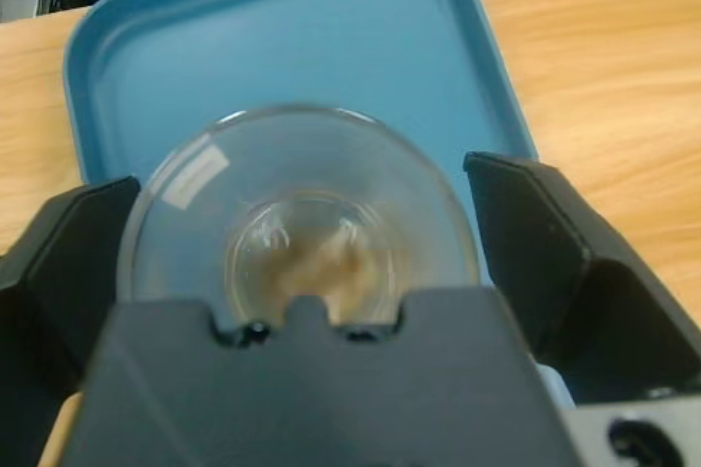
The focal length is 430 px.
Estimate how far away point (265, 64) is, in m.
0.182
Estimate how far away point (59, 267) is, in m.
0.083
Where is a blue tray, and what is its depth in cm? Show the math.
Location: (356, 18)
Edge pixels: (77, 28), (510, 88)
Apparent size = sqrt((510 - 77)**2 + (88 - 28)**2) = 437 px
Real size ~ 17.8 cm
Depth = focal length * real size / apparent size = 430 * 17.8 / 437 = 17.5 cm
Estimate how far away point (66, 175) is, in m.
0.183
